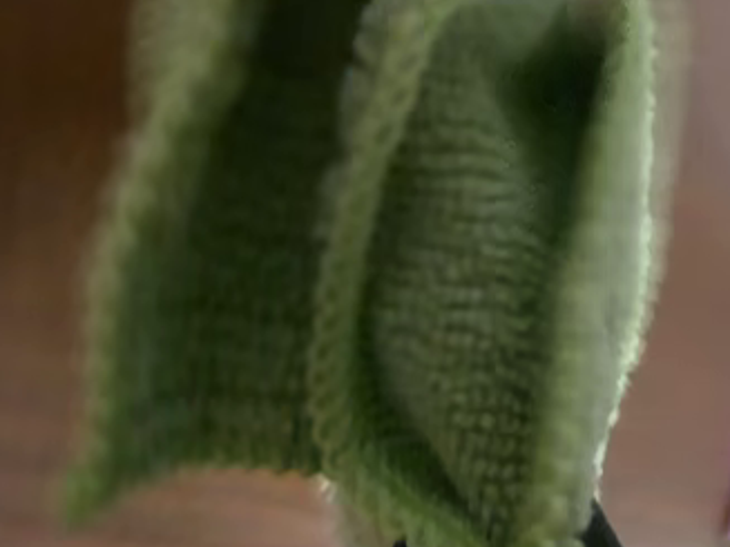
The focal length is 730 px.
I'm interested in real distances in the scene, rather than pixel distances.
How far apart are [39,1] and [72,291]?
1.95 inches

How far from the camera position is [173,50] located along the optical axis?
0.135 metres

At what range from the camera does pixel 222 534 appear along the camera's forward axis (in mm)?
177

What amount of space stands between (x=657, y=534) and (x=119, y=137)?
1.111 feet

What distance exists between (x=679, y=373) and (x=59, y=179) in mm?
295

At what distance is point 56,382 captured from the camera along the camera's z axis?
0.472 ft

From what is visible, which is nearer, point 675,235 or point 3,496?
point 3,496

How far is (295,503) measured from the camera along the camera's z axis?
190 millimetres

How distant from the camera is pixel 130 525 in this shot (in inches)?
6.34

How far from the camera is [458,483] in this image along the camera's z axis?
0.079 metres

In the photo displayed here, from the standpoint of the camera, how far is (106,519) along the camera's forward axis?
157 millimetres

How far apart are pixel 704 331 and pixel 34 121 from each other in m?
0.316

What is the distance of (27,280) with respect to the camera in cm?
13.6

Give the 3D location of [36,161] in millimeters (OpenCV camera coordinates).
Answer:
(-54, -19, 132)

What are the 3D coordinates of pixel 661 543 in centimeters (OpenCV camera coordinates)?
(15.7, 14.4, 37.1)

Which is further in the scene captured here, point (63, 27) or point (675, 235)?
point (675, 235)

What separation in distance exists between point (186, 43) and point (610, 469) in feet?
0.842

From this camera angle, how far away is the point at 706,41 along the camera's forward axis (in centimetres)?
28.1

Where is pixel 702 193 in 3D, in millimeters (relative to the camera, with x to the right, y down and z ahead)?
(153, -36, 309)

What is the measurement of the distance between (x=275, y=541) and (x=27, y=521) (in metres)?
0.061
